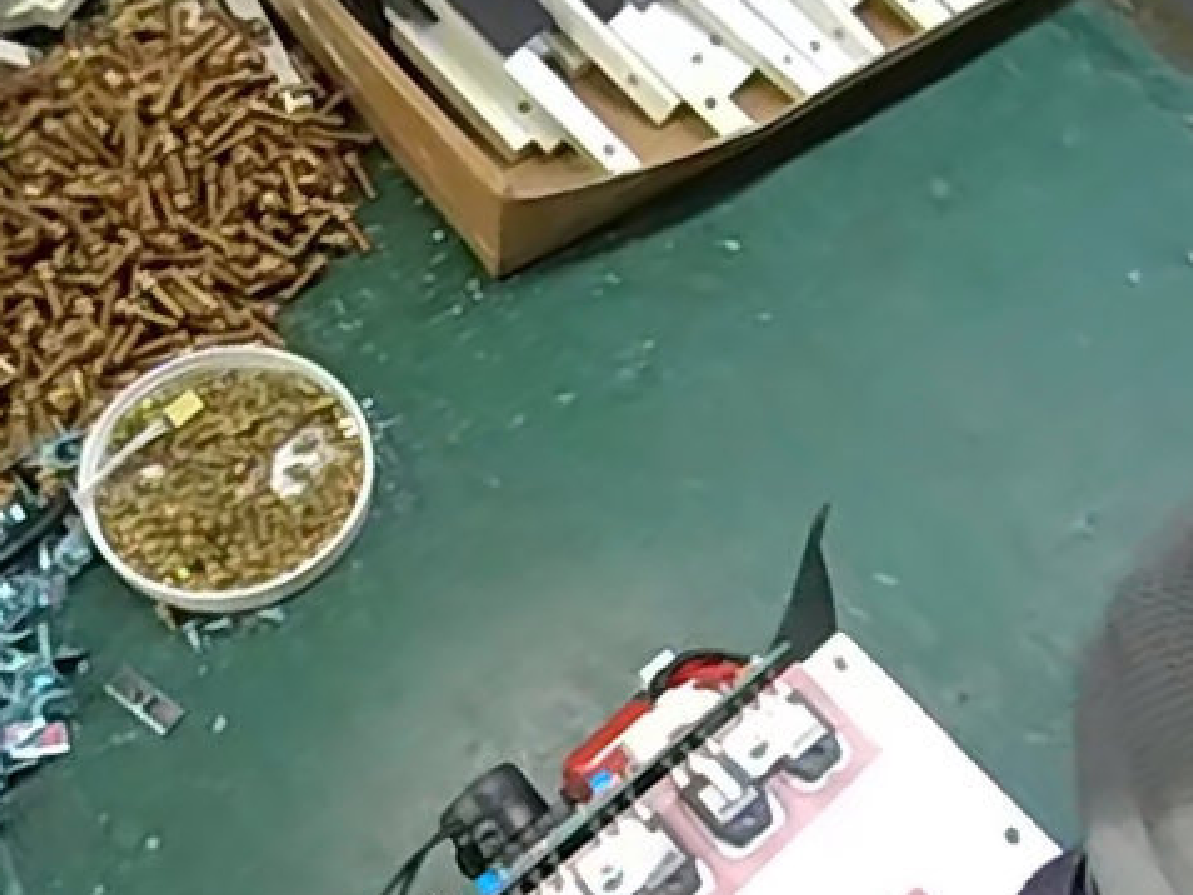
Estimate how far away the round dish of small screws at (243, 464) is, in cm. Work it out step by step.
Edges: (73, 483), (375, 483)
Physical size ≈ 10.6 cm
Apparent size = 375 − 73 = 302 px
Focal length ≈ 1390 px
Distance = focal length × physical size ÷ apparent size = 1390 × 10.6 ÷ 302 = 48.8 cm
